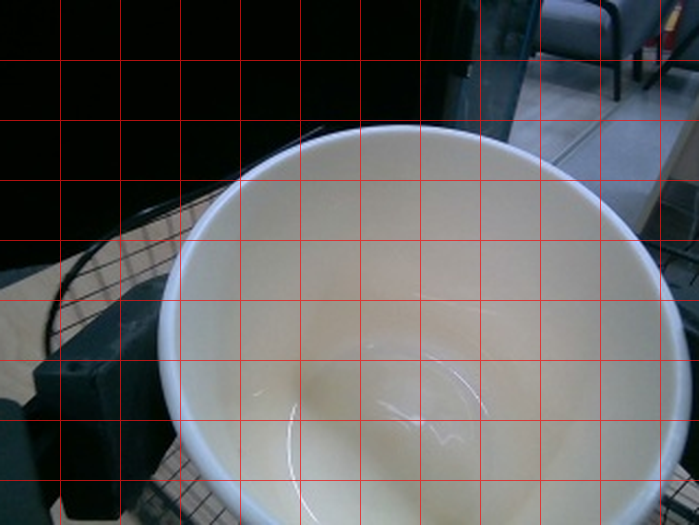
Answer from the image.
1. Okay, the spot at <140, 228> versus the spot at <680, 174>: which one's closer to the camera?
the spot at <140, 228>
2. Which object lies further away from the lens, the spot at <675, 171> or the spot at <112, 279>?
the spot at <675, 171>
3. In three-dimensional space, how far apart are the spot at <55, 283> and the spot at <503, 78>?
1.771m
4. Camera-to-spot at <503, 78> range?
1.797m
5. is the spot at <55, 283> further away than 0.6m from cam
no
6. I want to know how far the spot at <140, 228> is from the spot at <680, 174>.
1.424m
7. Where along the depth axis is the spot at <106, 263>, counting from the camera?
0.457m
